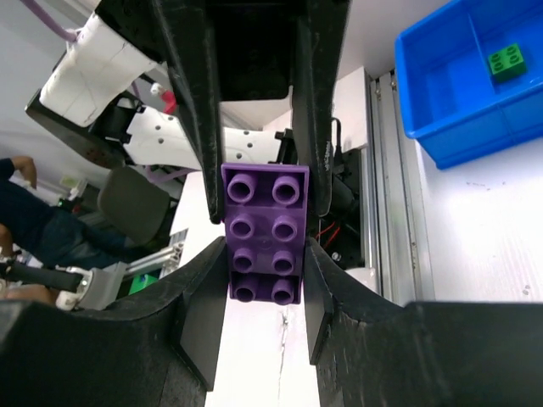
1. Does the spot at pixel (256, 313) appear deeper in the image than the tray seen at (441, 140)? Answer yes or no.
Yes.
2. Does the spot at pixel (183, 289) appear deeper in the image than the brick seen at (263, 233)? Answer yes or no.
No.
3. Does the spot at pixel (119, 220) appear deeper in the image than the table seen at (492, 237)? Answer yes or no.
Yes.
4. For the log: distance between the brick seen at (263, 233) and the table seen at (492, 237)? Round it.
31 cm.
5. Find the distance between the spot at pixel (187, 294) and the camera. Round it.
8 cm.
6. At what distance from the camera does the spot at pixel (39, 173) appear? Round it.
242 cm.
